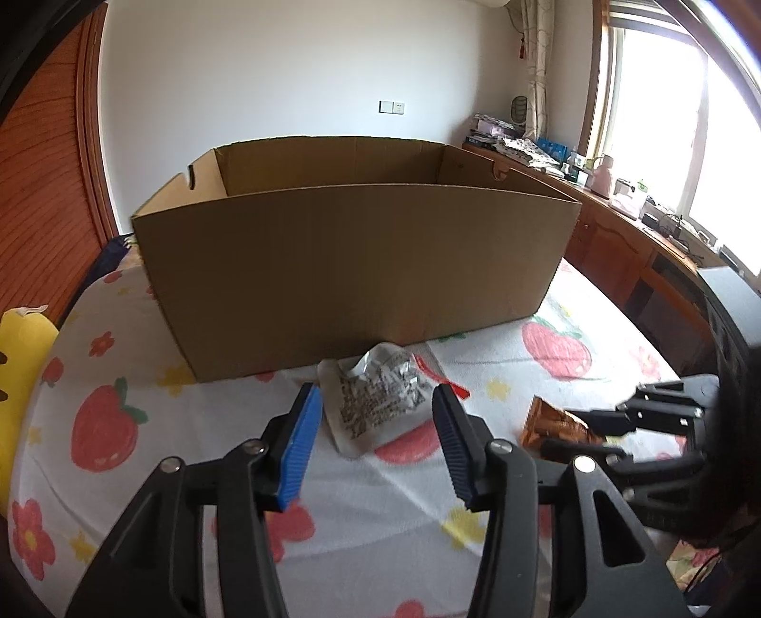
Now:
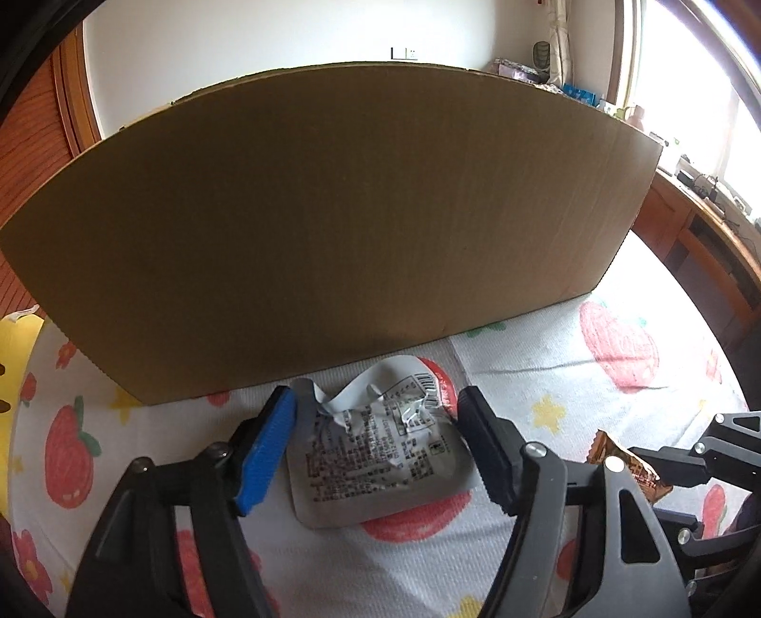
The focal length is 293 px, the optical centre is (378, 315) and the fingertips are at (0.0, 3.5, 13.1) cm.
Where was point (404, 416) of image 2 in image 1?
[401, 371]
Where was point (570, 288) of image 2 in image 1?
[514, 312]
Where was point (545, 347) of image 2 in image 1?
[494, 349]
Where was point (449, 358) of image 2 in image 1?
[426, 353]
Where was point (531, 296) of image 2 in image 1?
[484, 317]
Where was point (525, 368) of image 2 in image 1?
[480, 361]
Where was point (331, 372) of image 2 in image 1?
[346, 359]
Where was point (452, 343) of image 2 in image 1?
[428, 345]
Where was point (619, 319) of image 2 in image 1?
[556, 333]
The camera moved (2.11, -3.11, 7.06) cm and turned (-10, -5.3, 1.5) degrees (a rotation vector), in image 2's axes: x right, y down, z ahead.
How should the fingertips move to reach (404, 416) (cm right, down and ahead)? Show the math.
Same point in image 1: (401, 371)
Lens distortion: small
With the camera's turn undone = (401, 371) rotated by (10, 5.3, -1.5) degrees = (429, 319)
Parallax in y = 319 - 416 = -97 px
Pixels from centre = 319 - 315 = 4 px
Depth = (focal length * move down - pixels from centre * move ahead) / parallax = (293 * (-3.11) - 4 * 7.06) / (-97) = (-911.23 - 28.24) / (-97) = -939.47 / (-97) = 9.7 cm
Right of the camera ~ 0.9 cm
Down from the camera ~ 3.5 cm
Offset = (right, down, depth) - fingertips = (0.9, 3.5, 9.7) - (0.0, 3.5, 13.1) = (0.9, 0.0, -3.4) cm
Between the fingers? maybe
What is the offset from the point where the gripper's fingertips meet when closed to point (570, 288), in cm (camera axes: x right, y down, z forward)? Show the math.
Same point in image 1: (514, 312)
Lens distortion: too large to triangulate
Depth ~ 15.4 cm
Right of the camera ~ 12.0 cm
Down from the camera ~ -1.7 cm
Offset = (right, down, depth) - fingertips = (12.0, -1.7, 15.4) - (0.0, 3.5, 13.1) = (12.0, -5.2, 2.3) cm
Between the fingers? no
